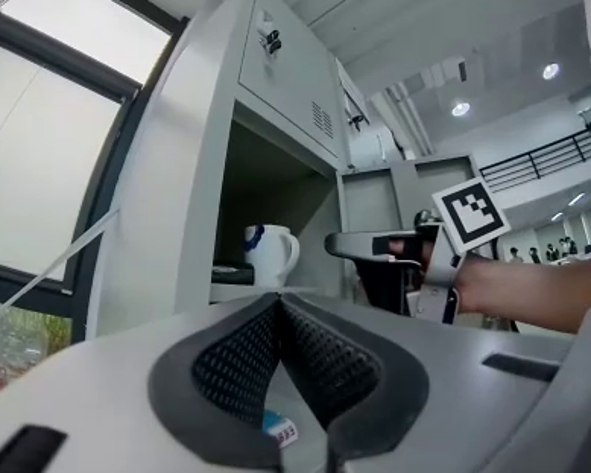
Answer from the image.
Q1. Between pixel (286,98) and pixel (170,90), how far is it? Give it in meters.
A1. 0.304 m

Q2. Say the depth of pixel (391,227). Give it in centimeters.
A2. 37.5 cm

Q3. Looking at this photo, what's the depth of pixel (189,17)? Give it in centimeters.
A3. 85.4 cm

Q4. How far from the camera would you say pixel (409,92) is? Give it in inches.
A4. 152.3 in

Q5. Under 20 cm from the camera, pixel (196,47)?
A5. no

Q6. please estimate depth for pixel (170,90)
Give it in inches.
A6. 16.0 in

